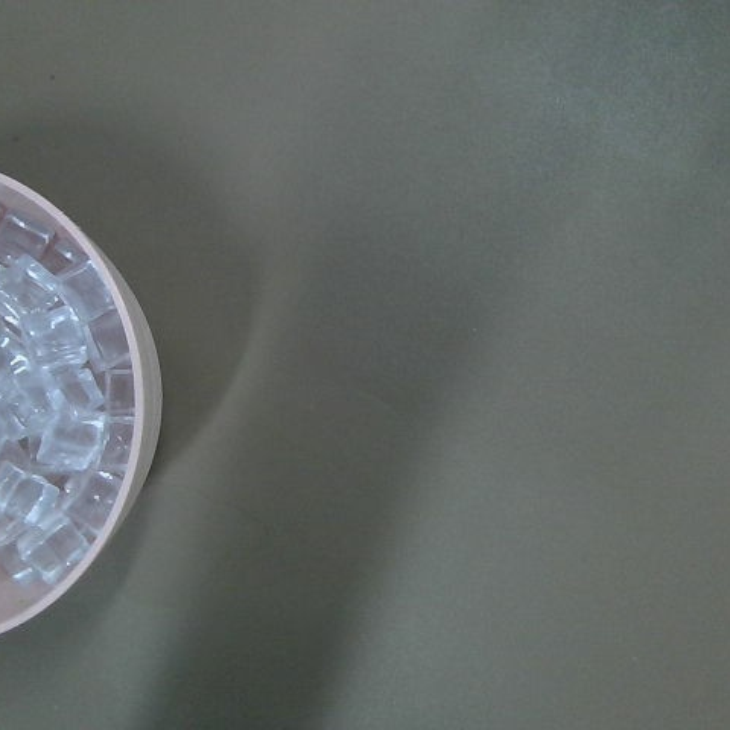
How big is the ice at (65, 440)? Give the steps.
Real size ≈ 2.6 cm
Edge pixels: (42, 439), (103, 442)
Apparent size = sqrt((103 - 42)^2 + (442 - 439)^2) = 61 px
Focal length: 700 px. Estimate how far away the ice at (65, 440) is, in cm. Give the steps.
Distance = focal length * real size / apparent size = 700 * 2.6 / 61 = 29.8 cm
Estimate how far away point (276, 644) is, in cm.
35.8
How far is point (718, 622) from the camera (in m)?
0.325
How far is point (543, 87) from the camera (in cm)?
34.0
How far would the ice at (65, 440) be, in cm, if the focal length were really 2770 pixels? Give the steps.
Distance = focal length * real size / apparent size = 2770 * 2.6 / 61 = 118.1 cm
